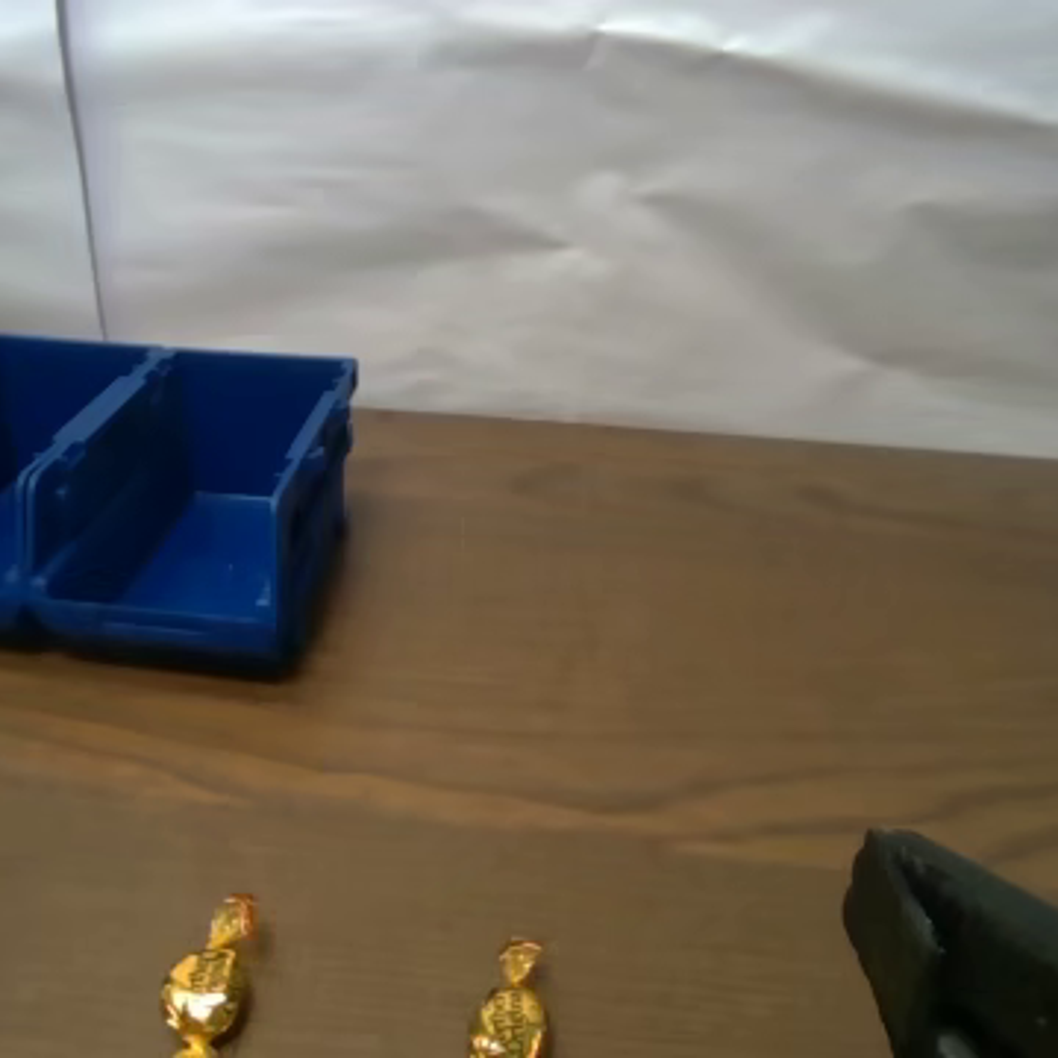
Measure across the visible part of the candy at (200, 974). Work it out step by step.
True size ≈ 2.0 cm
Endpoints: (173, 972), (246, 979)
Size in pixels = √((246 - 173)² + (979 - 972)²) = 73 px
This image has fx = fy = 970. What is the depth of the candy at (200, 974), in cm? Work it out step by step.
Distance from the camera = focal length · true size / size in pixels = 970 · 2.0 / 73 = 26.6 cm
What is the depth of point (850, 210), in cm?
52.7
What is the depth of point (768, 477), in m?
0.553
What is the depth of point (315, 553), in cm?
41.7
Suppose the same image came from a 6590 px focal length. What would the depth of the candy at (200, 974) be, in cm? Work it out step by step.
Distance from the camera = focal length · true size / size in pixels = 6590 · 2.0 / 73 = 180.5 cm
